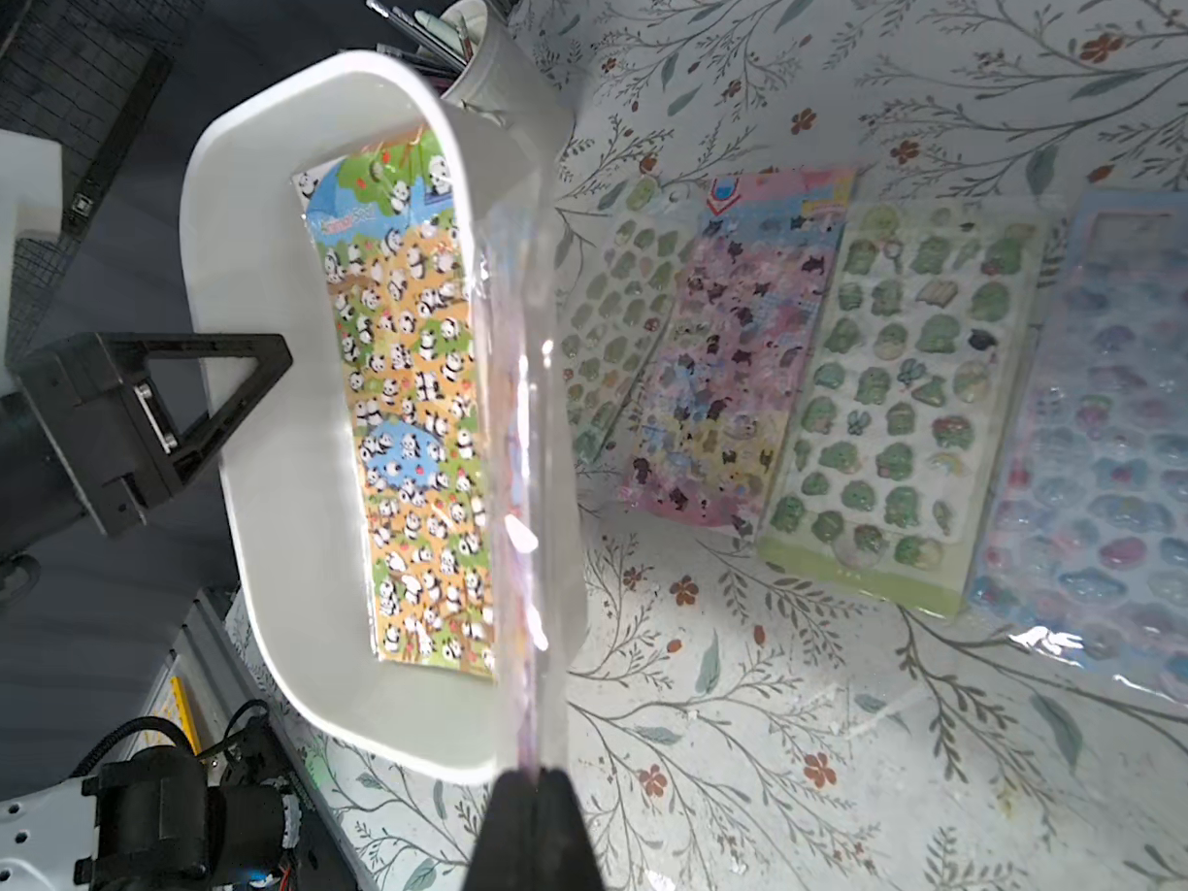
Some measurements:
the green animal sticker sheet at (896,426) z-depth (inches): 13
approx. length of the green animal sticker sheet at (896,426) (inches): 8
